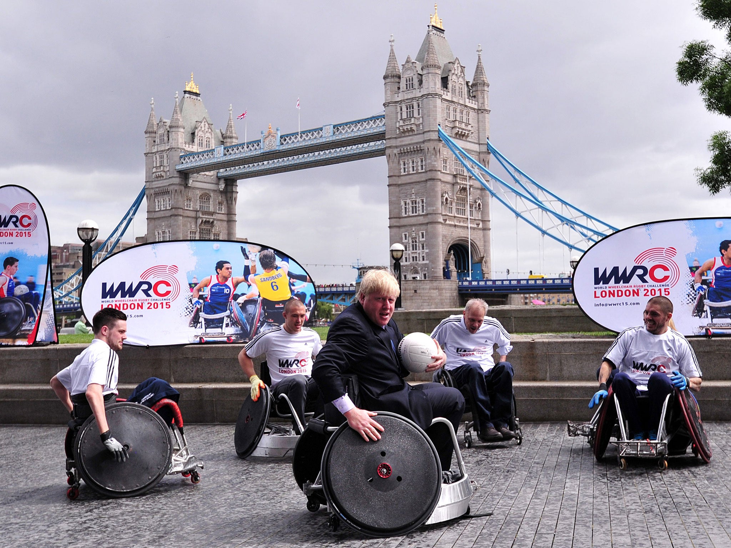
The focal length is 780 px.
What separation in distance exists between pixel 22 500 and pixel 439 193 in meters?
58.2

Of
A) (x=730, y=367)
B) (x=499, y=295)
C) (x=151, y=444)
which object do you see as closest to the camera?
(x=151, y=444)

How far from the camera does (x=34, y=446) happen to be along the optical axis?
691 centimetres

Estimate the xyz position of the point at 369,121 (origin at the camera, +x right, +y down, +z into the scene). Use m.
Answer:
(0.35, -12.85, 65.44)

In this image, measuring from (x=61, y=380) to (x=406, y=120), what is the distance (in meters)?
60.0

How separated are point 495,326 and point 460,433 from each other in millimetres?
1061

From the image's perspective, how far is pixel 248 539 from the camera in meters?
3.70

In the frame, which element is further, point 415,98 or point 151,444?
point 415,98

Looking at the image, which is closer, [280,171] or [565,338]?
[565,338]

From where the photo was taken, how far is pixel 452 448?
4.00 meters

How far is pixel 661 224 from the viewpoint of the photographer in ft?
26.1

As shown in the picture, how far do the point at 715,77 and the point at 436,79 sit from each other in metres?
49.9

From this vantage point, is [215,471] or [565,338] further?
[565,338]

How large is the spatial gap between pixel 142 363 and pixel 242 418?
119 inches

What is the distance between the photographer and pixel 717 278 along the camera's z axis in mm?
7805

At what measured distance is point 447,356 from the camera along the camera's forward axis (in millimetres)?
6777

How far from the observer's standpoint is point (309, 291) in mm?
8875

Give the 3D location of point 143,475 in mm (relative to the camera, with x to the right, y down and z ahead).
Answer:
(-1327, 1208, 4648)

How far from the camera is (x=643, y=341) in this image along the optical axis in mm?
5492

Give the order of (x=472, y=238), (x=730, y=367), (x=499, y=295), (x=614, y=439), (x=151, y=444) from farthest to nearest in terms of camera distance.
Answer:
(x=472, y=238) → (x=499, y=295) → (x=730, y=367) → (x=614, y=439) → (x=151, y=444)

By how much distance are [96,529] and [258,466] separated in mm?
1816

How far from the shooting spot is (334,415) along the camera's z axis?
12.2 ft

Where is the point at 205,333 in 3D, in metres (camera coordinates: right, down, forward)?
(-1.75, 0.65, 8.47)
